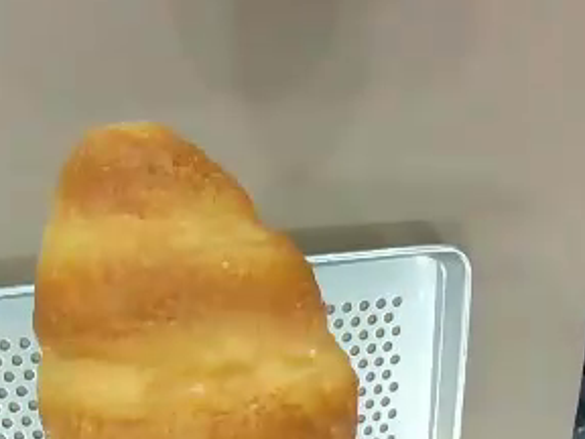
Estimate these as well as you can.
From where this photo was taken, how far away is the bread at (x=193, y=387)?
3.8 inches
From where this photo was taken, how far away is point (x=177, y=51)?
10.9 inches
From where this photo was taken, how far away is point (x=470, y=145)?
12.7 inches
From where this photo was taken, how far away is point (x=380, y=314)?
12.7 inches
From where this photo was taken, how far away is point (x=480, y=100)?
12.6 inches
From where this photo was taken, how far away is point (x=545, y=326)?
14.0 inches
